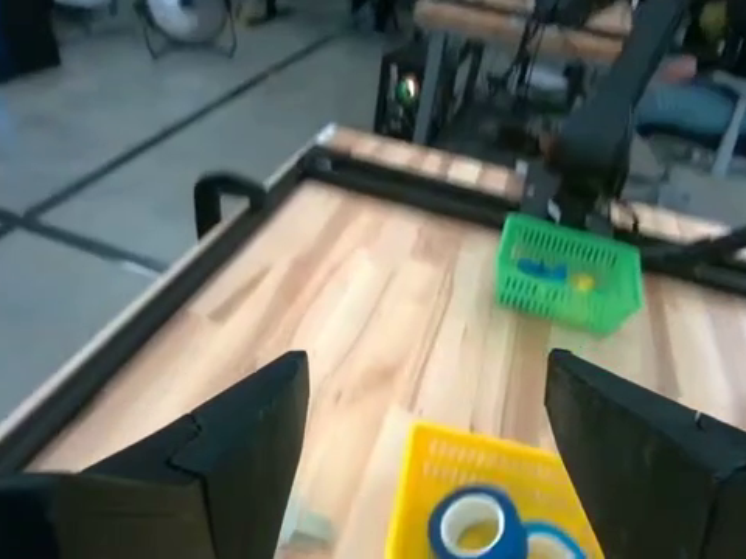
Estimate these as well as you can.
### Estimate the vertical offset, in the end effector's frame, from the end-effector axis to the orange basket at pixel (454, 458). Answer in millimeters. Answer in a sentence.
In the gripper frame, the vertical correction needed to align with the orange basket at pixel (454, 458) is 190 mm down.

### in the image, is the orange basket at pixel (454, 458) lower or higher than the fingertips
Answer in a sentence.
In the image, the orange basket at pixel (454, 458) appears lower than the fingertips.

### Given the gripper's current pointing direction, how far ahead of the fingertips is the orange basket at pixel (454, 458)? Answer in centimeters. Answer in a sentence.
The orange basket at pixel (454, 458) lies ahead of the gripper tips, along the gripper axis, by 20.6 cm.

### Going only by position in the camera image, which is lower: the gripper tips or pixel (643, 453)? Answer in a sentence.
In the camera image, pixel (643, 453) appears lower than the gripper tips.

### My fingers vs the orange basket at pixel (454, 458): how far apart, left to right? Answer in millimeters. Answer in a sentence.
The arm's lateral step to align the jaws with the orange basket at pixel (454, 458) is 41 mm to the right.

